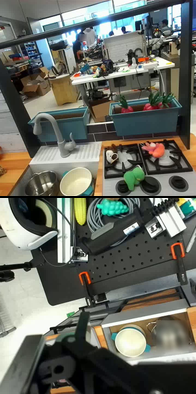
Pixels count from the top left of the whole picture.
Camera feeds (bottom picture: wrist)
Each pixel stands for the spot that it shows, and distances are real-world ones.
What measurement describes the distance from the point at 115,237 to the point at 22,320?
4.567ft

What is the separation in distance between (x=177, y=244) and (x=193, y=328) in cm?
33.7

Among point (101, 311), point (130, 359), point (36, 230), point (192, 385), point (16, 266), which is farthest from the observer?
point (101, 311)

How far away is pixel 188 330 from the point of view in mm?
739

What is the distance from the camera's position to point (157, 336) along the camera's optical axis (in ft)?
2.565

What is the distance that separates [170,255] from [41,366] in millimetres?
501

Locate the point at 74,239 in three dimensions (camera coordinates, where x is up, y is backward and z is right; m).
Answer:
(0.161, -0.578, -0.067)

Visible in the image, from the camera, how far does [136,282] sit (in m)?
0.581

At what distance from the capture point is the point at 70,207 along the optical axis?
550 mm

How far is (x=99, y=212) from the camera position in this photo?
0.540 meters

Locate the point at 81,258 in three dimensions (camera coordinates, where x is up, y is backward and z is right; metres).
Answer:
(0.110, -0.593, -0.046)

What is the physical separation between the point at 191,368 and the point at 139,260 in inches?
19.43

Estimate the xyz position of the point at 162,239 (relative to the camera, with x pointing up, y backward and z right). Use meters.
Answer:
(0.151, -0.521, 0.172)

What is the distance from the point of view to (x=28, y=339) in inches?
4.49

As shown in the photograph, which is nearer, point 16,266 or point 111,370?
point 111,370

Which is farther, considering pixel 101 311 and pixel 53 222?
pixel 101 311

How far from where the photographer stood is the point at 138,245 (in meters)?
0.544

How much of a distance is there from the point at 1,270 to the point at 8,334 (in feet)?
4.515

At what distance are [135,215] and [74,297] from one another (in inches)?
12.28

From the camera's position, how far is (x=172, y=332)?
762 millimetres

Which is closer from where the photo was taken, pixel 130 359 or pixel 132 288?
pixel 130 359

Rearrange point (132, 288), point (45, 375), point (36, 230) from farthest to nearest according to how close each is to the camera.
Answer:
point (132, 288)
point (36, 230)
point (45, 375)

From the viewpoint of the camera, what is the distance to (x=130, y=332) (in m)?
0.821
